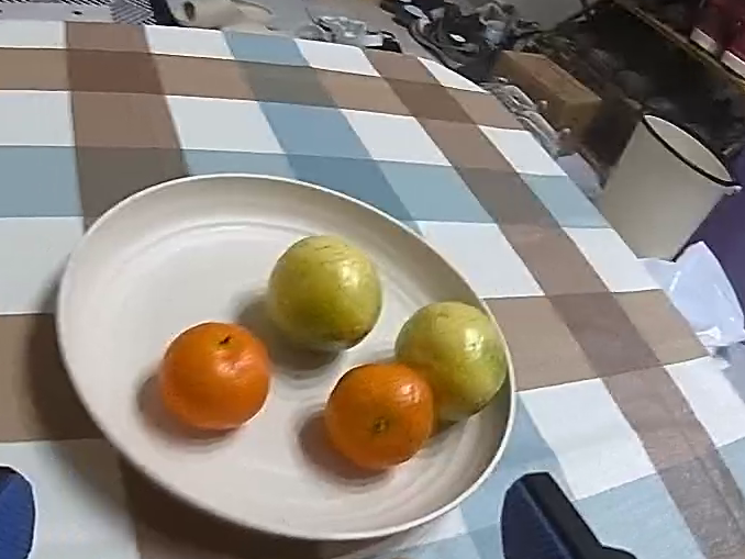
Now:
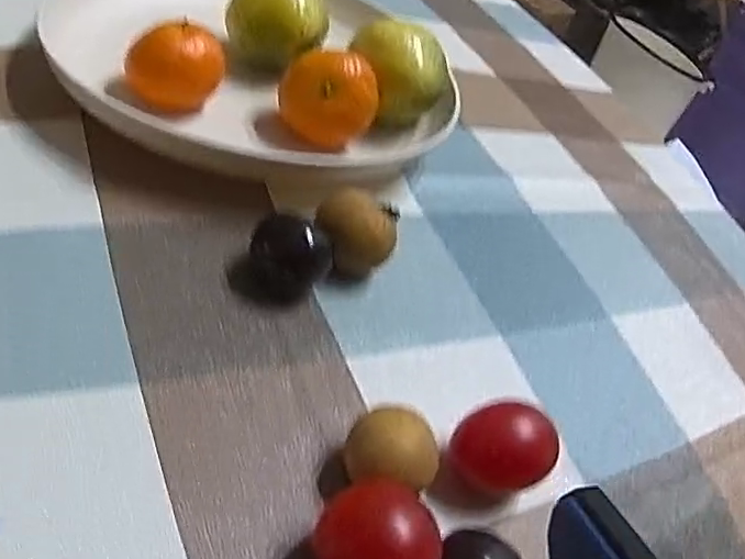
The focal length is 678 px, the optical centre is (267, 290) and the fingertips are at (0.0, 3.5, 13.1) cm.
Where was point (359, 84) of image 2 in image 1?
[414, 414]
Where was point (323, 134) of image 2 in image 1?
[372, 462]
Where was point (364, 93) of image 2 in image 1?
[418, 425]
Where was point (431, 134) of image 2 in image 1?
[483, 447]
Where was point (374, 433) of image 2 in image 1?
out of view
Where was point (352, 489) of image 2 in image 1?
out of view
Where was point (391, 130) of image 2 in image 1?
[440, 424]
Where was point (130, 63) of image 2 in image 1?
[166, 376]
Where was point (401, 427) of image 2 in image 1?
out of view
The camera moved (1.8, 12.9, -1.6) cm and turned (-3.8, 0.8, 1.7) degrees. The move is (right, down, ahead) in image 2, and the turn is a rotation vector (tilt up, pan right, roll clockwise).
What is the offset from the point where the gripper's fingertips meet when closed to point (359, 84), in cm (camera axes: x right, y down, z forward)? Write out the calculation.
In image 1: (414, 414)
Lens distortion: small
Without the rotation = (414, 414) rotated by (3.8, -0.8, -1.7) degrees = (406, 364)
Parallax in y = 364 - 84 = 280 px
Pixels from centre = 364 - 290 = 74 px
Depth = (focal length * move down - pixels from centre * move ahead) / parallax = (678 * 12.9 - 74 * (-1.6)) / 280 = (8746.2 - (-118.4)) / 280 = 8864.6 / 280 = 31.7 cm
Right of the camera: about 4.5 cm
Down from the camera: about -10.1 cm
From the fingertips = (right, down, depth) - fingertips = (4.5, -10.1, 31.7) - (0.0, 3.5, 13.1) = (4.5, -13.6, 18.6) cm
If I closed now, would that point be between the fingertips? no
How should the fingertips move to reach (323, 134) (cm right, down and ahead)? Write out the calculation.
In image 1: (372, 462)
Lens distortion: small
Without the rotation = (372, 462) rotated by (3.8, -0.8, -1.7) degrees = (365, 412)
Parallax in y = 412 - 134 = 278 px
Pixels from centre = 412 - 290 = 122 px
Depth = (focal length * move down - pixels from centre * move ahead) / parallax = (678 * 12.9 - 122 * (-1.6)) / 278 = (8746.2 - (-195.2)) / 278 = 8941.4 / 278 = 32.2 cm
Right of the camera: about 2.7 cm
Down from the camera: about -7.6 cm
From the fingertips = (right, down, depth) - fingertips = (2.7, -7.6, 32.2) - (0.0, 3.5, 13.1) = (2.7, -11.1, 19.1) cm
If I closed now, would that point be between the fingertips? no
